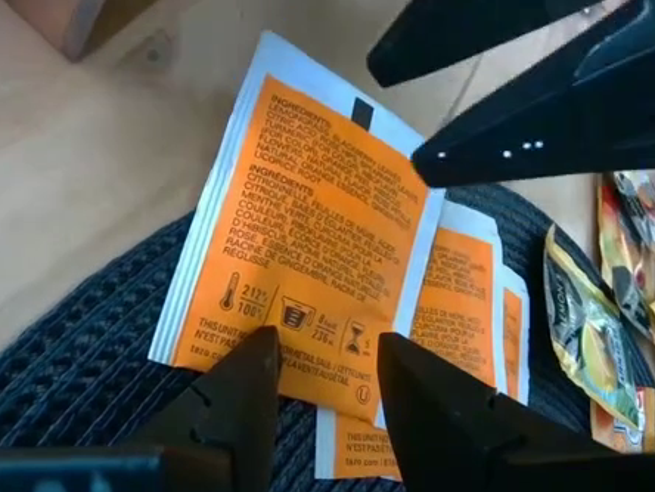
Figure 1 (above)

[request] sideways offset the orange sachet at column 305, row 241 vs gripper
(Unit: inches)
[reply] left 0.2 inches
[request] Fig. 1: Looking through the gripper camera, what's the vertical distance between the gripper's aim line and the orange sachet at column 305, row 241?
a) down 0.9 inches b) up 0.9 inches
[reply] b)
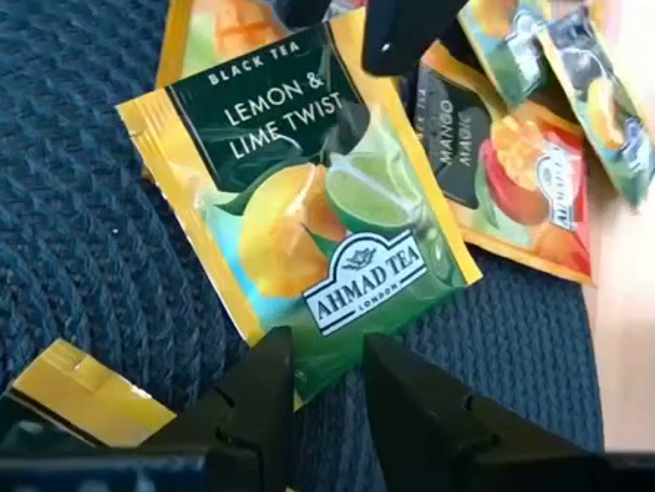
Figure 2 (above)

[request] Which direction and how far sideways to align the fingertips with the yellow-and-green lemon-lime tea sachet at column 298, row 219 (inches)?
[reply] left 0.3 inches
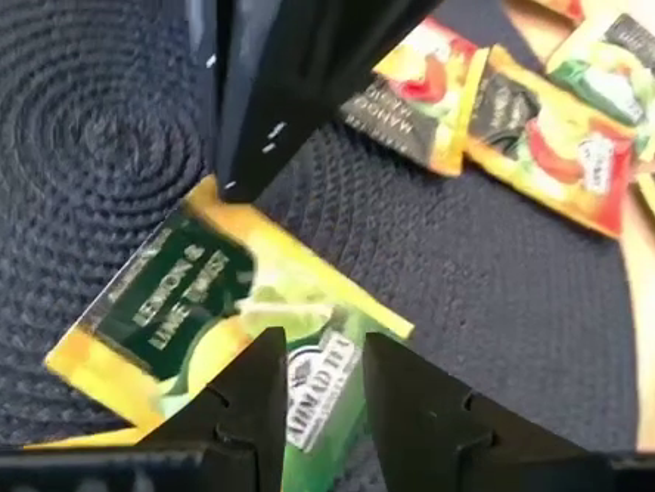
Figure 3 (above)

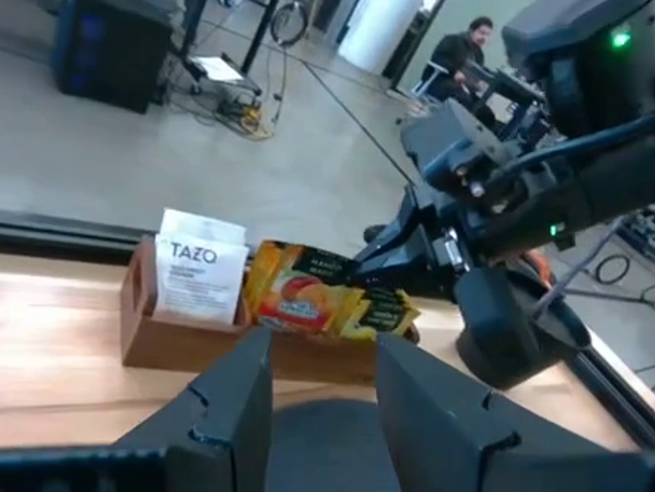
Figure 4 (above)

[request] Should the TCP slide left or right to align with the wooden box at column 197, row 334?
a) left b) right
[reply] a)
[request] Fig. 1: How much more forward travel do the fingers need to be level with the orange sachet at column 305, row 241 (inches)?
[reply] 0.4 inches
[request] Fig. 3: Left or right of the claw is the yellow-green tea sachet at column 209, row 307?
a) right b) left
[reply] b)
